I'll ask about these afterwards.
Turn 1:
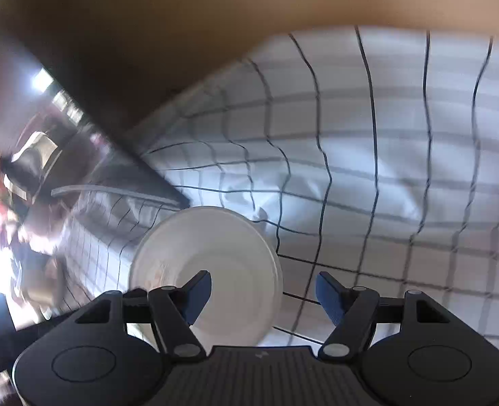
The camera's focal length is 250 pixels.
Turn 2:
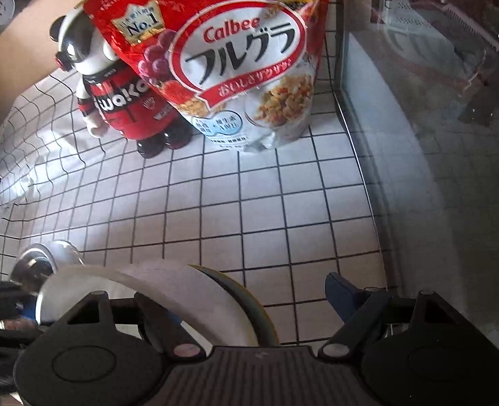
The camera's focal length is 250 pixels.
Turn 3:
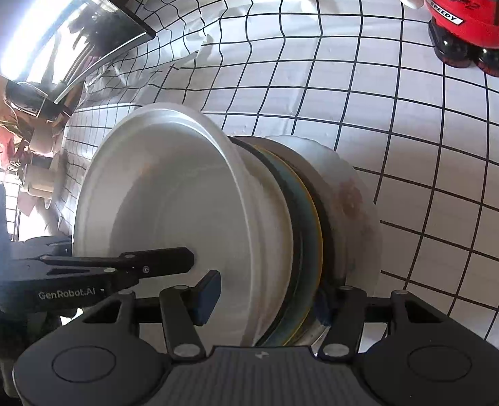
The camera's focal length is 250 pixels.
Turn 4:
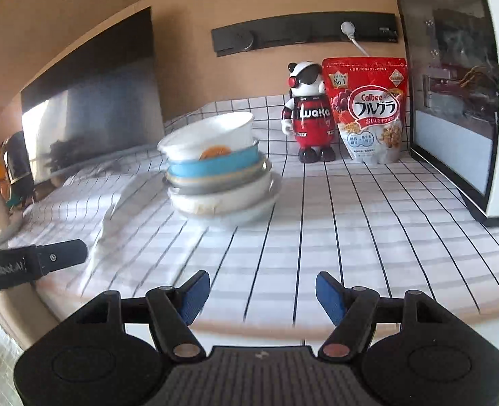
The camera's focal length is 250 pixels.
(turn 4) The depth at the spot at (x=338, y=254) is 28.1 cm.
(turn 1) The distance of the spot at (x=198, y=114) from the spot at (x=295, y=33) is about 13.4 cm.
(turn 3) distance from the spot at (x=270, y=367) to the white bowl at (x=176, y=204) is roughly 12.8 cm
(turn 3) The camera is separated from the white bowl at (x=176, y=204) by 16.0 cm.
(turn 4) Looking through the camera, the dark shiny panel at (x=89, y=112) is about 66.2 cm away.
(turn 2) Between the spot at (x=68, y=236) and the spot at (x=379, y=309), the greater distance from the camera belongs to the spot at (x=68, y=236).
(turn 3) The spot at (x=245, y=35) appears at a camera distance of 28.1 cm.
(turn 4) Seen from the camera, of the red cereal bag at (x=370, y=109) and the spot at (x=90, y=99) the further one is the spot at (x=90, y=99).
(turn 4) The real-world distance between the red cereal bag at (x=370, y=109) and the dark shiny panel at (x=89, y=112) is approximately 80.8 cm.
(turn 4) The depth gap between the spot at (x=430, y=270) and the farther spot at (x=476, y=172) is 3.9 cm.
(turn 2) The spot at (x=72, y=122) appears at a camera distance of 34.4 cm.
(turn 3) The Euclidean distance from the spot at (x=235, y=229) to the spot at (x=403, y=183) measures 14.6 cm.
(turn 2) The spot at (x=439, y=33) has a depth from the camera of 8.7 cm.
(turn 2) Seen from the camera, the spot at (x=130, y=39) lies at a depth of 17.7 cm.
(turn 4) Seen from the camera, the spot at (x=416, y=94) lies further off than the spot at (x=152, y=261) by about 12.3 cm.
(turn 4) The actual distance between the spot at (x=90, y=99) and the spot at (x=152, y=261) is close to 63.6 cm.
